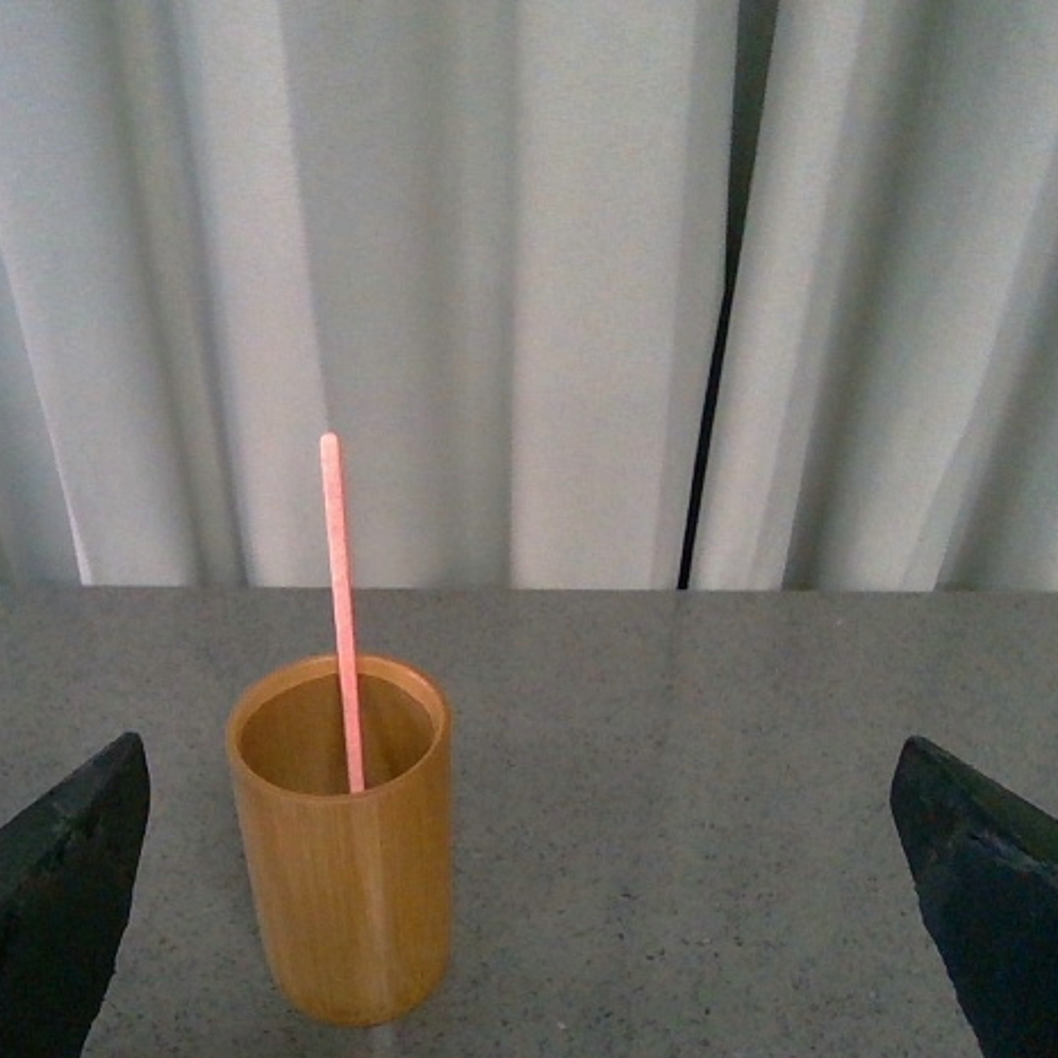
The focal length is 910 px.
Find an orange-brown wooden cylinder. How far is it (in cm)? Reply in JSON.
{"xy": [342, 877], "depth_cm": 31.2}
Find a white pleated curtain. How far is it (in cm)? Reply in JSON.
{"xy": [499, 274], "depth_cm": 56.8}
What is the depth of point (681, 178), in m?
0.50
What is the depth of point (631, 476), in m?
0.60
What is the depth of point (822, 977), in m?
0.38
